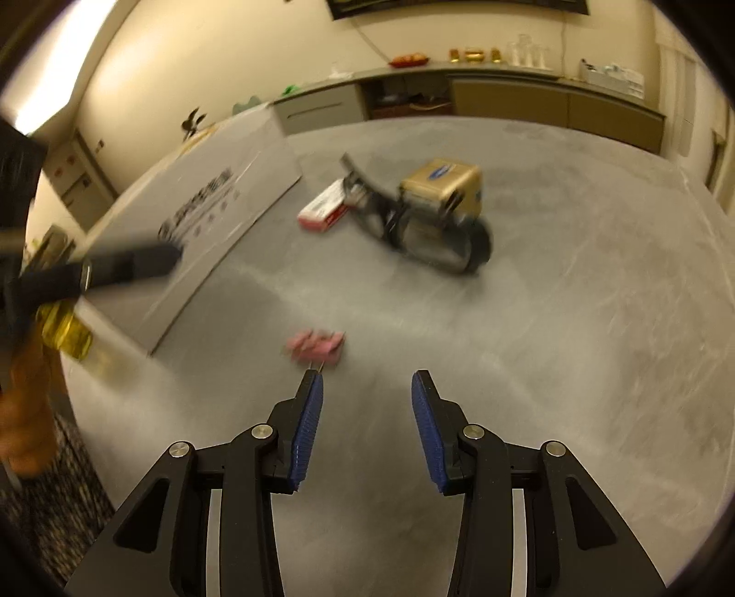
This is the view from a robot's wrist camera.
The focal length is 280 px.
- depth of the clip at 317,347
- The clip at 317,347 sits about 17.8 centimetres away.
- Work out how far the spot at 504,390 is from the camera's viewpoint.
- Roughly 13.7 centimetres.
- How far apart, point to point, are the clip at 317,347 and the spot at 504,390?
- My estimate is 11.6 centimetres.
- Which of these two is further from the camera: the spot at 454,148, the spot at 288,94?
- It would be the spot at 288,94.
- What's the camera depth reading for the spot at 245,91?
- I'd say 161.9 centimetres.
